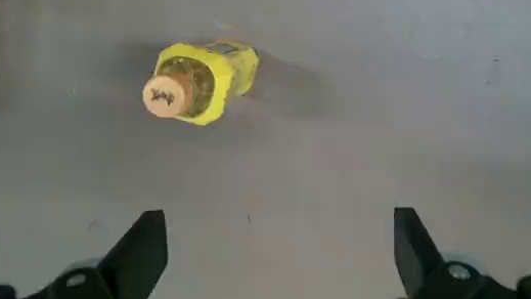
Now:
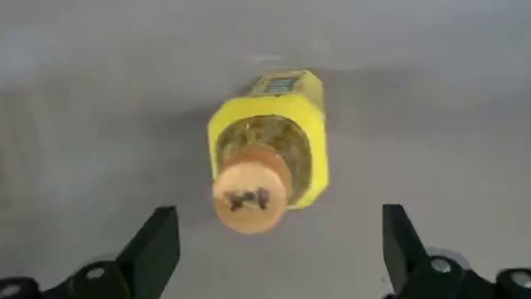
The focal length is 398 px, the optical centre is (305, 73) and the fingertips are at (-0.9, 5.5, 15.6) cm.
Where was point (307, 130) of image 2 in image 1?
[216, 79]
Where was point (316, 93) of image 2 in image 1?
[245, 64]
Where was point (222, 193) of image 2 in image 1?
[150, 88]
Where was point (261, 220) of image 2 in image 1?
[164, 111]
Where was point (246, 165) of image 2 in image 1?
[170, 79]
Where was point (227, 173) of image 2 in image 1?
[158, 79]
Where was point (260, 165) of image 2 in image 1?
[177, 83]
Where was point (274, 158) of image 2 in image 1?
[187, 83]
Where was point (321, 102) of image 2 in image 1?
[248, 73]
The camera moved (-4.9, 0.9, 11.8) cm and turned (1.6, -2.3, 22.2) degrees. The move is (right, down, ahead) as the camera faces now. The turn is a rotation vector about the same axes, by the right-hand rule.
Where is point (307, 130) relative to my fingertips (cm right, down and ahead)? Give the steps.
In image 1: (216, 79)
Lens distortion: small
Corrected for the turn = (216, 79) rotated by (-1.6, 2.3, -22.2) degrees = (243, 120)
Parallax in x = 243 - 307 = -64 px
Pixels from centre = 243 - 305 = -62 px
Depth = (focal length * move right - pixels from centre * move ahead) / parallax = (398 * (-4.9) - (-62) * 11.8) / (-64) = (-1950.2 - (-731.6)) / (-64) = -1218.6 / (-64) = 19.0 cm
Right of the camera = (x - centre x) * depth / focal length = (307 - 305) * 19.0 / 398 = 0.1 cm
Down from the camera = (y - centre y) * depth / focal length = (130 - 73) * 19.0 / 398 = 2.7 cm
From the fingertips = (right, down, depth) - fingertips = (0.1, 2.7, 19.0) - (-0.9, 5.5, 15.6) = (1.0, -2.8, 3.4) cm
Between the fingers? no
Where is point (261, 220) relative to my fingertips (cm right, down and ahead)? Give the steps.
In image 1: (164, 111)
Lens distortion: small
Corrected for the turn = (164, 111) rotated by (-1.6, 2.3, -22.2) degrees = (207, 169)
Parallax in x = 207 - 261 = -54 px
Pixels from centre = 207 - 305 = -98 px
Depth = (focal length * move right - pixels from centre * move ahead) / parallax = (398 * (-4.9) - (-98) * 11.8) / (-54) = (-1950.2 - (-1156.4)) / (-54) = -793.8 / (-54) = 14.7 cm
Right of the camera = (x - centre x) * depth / focal length = (261 - 305) * 14.7 / 398 = -1.6 cm
Down from the camera = (y - centre y) * depth / focal length = (220 - 73) * 14.7 / 398 = 5.4 cm
From the fingertips = (right, down, depth) - fingertips = (-1.6, 5.4, 14.7) - (-0.9, 5.5, 15.6) = (-0.7, -0.1, -0.9) cm
Between the fingers? yes
